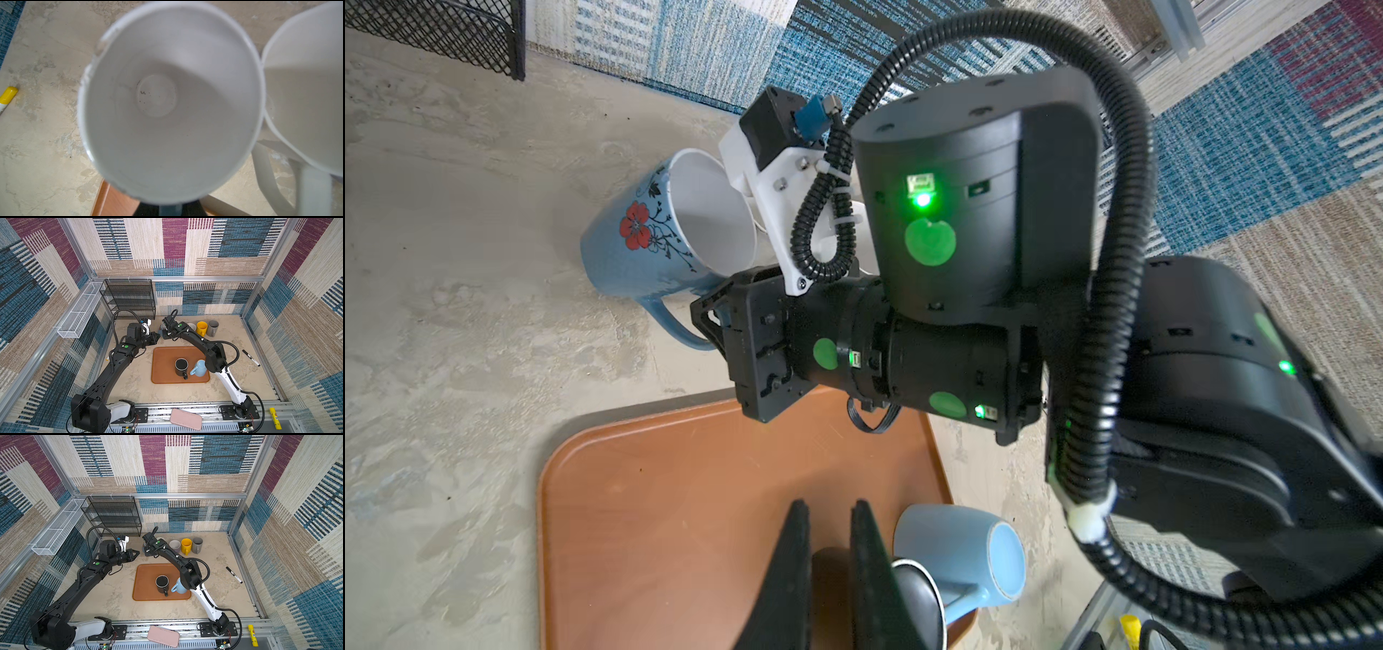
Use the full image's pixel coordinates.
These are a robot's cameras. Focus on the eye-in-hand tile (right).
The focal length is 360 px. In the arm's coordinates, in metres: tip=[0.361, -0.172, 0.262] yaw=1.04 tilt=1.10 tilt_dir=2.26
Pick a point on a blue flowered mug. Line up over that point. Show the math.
Blue flowered mug: pixel (648, 248)
Where the gripper would land: (656, 536)
Offset right in the image ≈ -0.059 m
Offset up in the image ≈ 0.137 m
Image right, in the arm's axes = (cos(yaw), sin(yaw)) = (cos(1.04), sin(1.04)) = (0.506, 0.862)
Image up, in the arm's axes = (-sin(yaw), cos(yaw)) = (-0.862, 0.506)
Move = offset right · image right + offset up · image up = -0.059 · (0.506, 0.862) + 0.137 · (-0.862, 0.506) = (-0.148, 0.018) m
Target = tip + move = (0.361, -0.172) + (-0.148, 0.018) = (0.213, -0.154) m
Length of the move = √((-0.148)² + 0.018²) = 0.149 m
Lined up before moving (within 0.02 m)? 0.149 ≥ 0.02, so no
